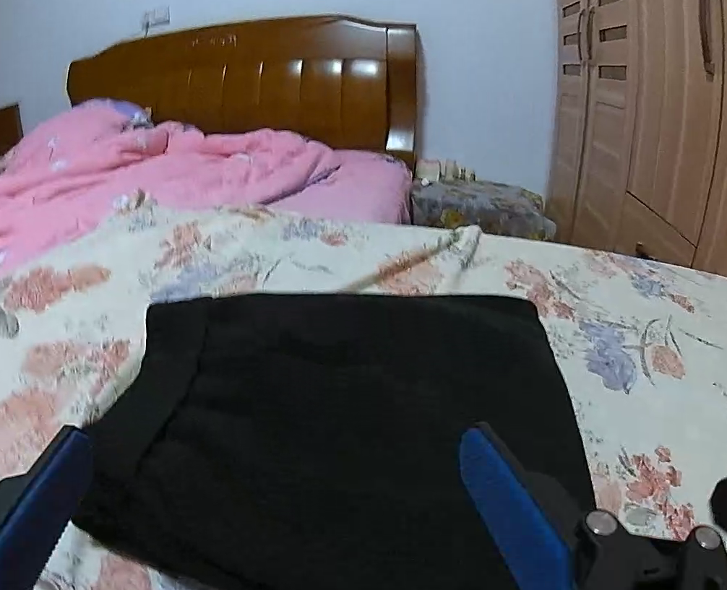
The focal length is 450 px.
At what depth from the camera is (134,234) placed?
617mm

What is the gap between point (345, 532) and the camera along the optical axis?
0.586 ft

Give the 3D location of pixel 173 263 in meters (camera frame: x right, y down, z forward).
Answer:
(-0.251, -0.043, 0.557)

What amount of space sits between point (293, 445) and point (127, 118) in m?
1.832

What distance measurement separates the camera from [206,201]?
98.6 cm

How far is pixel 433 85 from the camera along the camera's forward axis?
1.756 m

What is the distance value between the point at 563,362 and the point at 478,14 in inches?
68.70

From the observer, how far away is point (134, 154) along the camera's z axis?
50.76 inches

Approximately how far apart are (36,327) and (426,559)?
444 millimetres

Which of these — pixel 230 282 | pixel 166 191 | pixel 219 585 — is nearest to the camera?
pixel 219 585

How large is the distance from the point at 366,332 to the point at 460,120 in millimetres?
1748

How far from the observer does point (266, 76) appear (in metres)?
1.691

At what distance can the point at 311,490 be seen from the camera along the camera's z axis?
194 millimetres

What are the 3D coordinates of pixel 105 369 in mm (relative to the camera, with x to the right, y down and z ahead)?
(-225, 66, 344)

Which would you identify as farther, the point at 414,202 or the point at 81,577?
the point at 414,202

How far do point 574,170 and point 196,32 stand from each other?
170.0cm

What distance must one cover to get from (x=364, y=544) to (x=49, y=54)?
2.859m

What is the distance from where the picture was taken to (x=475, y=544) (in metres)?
0.178

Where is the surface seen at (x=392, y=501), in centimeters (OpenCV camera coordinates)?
(1.7, 9.4, 19.1)

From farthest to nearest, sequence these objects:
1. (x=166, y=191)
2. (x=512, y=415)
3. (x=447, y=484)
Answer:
(x=166, y=191) > (x=512, y=415) > (x=447, y=484)

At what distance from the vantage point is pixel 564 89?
155.2cm

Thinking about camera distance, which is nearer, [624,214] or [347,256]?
[347,256]

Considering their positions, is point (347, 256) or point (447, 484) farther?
point (347, 256)
